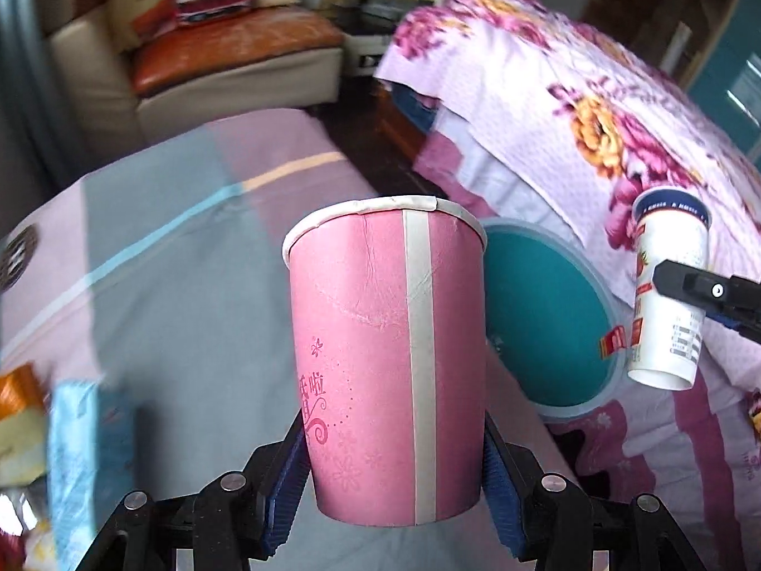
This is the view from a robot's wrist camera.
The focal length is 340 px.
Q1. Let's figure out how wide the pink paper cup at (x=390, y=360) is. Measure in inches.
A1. around 2.2 inches

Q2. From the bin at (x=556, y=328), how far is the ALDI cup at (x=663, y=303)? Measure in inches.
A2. around 12.8 inches

